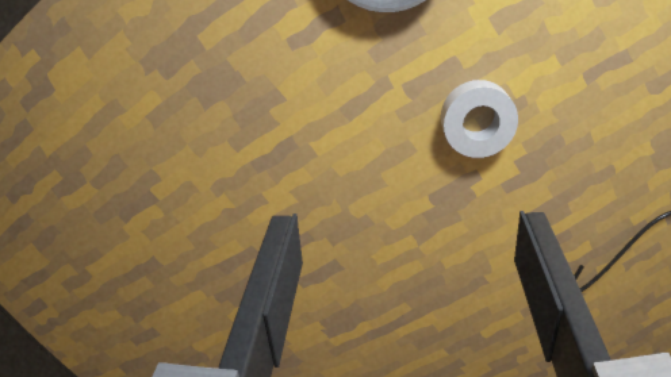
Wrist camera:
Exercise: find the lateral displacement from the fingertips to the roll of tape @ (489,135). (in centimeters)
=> 7.7 centimeters to the right
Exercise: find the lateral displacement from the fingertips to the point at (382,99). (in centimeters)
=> 1.4 centimeters to the left
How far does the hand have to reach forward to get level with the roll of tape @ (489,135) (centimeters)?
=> around 29.5 centimeters
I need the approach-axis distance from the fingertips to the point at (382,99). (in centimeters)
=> around 30.3 centimeters
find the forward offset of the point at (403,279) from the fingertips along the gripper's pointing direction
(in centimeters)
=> around 30.8 centimeters
